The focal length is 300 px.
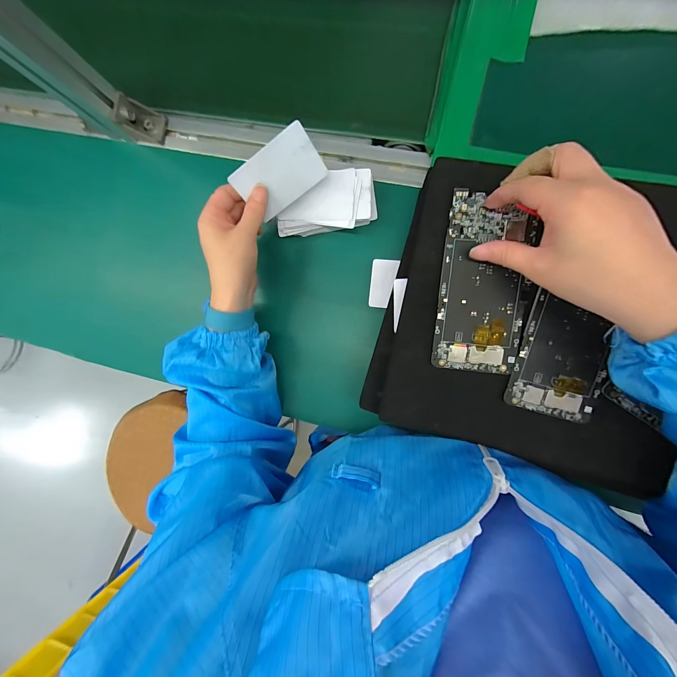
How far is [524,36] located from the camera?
31.1cm

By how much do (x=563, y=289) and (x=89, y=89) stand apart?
1.655 ft

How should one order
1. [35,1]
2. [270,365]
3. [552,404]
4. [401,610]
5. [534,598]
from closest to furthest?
[401,610] → [534,598] → [552,404] → [270,365] → [35,1]

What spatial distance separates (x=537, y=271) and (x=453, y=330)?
0.268ft

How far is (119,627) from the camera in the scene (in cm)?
17.2

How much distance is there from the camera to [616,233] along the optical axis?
180 mm

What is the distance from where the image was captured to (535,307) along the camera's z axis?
261 millimetres

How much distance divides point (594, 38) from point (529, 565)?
0.485m

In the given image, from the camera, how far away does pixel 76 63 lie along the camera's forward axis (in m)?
0.311

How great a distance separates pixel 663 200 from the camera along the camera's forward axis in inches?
9.97

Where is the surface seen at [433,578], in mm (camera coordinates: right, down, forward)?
(50, 125, 156)

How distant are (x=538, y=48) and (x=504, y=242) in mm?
257

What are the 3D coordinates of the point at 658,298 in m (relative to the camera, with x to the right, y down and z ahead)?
(0.188, -0.024, 0.176)

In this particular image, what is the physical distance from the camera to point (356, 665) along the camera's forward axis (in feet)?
0.438

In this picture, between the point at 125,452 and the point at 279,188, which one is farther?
the point at 125,452

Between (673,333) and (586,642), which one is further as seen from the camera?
(673,333)

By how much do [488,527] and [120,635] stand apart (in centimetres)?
23.2

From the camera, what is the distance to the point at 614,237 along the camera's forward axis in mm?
180

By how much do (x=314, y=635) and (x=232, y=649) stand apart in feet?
0.173

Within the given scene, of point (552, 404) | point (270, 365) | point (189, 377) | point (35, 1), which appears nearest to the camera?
point (552, 404)

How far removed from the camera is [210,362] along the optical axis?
0.288m

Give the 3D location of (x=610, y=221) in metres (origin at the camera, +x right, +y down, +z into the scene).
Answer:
(0.164, -0.071, 0.181)

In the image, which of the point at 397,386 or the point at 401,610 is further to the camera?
the point at 397,386
